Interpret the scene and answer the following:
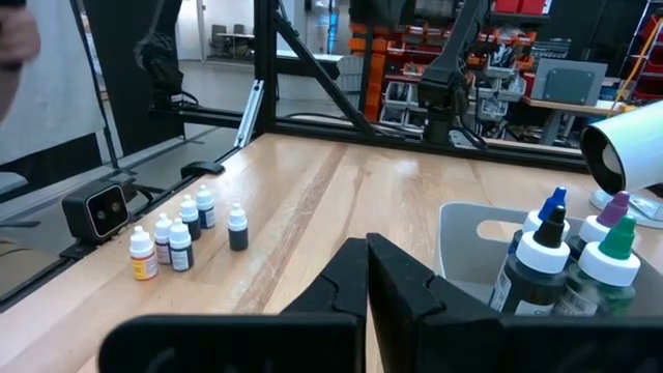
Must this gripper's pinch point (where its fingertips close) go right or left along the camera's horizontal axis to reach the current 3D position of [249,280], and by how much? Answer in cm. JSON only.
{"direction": "left", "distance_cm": 8.6}

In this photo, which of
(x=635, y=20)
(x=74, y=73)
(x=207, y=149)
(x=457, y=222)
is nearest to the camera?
(x=457, y=222)

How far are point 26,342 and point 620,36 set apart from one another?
4678 mm

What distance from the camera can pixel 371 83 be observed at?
8.253 feet

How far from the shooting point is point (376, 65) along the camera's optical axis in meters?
2.467

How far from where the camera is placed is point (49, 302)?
262mm

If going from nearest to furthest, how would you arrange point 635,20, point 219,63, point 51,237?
point 51,237 < point 635,20 < point 219,63

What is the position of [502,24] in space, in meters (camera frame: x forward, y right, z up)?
(1.909, 0.967, 0.937)

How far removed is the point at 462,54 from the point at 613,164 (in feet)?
1.004

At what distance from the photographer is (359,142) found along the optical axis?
2.269 feet

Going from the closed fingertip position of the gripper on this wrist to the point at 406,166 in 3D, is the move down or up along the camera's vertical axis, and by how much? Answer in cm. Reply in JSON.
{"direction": "up", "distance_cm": 5.8}

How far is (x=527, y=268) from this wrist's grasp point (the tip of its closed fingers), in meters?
0.158

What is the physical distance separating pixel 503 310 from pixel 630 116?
395mm

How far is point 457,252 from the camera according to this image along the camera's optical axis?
12.06 inches

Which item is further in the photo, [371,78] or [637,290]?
[371,78]

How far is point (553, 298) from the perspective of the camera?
21.2 cm

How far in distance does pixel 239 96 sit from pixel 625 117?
342.9cm

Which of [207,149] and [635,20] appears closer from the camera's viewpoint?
[207,149]

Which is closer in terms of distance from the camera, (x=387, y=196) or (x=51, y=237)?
(x=387, y=196)

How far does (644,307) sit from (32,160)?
261.7 cm

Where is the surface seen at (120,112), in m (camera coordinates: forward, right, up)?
(2.448, -1.555, 0.557)

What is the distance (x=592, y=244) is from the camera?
8.33 inches

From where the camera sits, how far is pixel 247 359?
0.037 m

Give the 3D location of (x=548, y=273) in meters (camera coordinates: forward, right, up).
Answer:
(0.208, 0.134, -0.052)

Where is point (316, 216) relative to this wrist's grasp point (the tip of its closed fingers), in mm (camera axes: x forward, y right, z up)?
(309, -31, -15)

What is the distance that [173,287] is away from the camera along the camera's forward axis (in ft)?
0.944

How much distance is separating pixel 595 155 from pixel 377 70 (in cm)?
213.3
